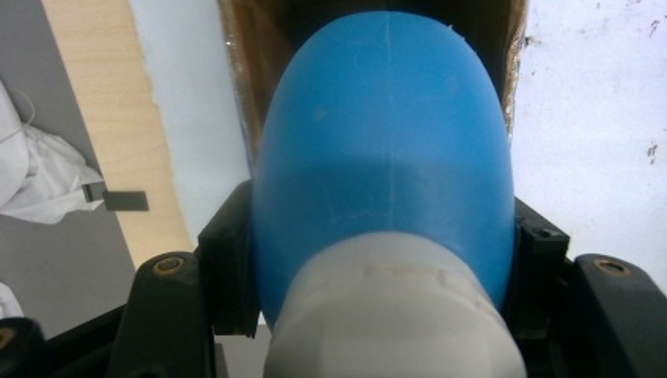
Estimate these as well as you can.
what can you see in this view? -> a blue bottle with a whitish cap held by black gripper fingers, a brown box behind it, a pale wood strip, and some white crumpled material on the left.
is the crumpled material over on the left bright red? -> no, the crumpled material on the left is white.
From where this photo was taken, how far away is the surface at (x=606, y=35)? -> Roughly 25.2 centimetres.
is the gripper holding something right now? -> yes, it has something between its fingers.
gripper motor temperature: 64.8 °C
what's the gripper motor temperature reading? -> 64.8 °c
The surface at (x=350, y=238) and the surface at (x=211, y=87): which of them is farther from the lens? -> The surface at (x=211, y=87) lies farther out.
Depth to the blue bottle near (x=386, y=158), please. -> Roughly 6.9 centimetres.
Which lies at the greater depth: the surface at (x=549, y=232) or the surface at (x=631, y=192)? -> The surface at (x=631, y=192) is deeper.
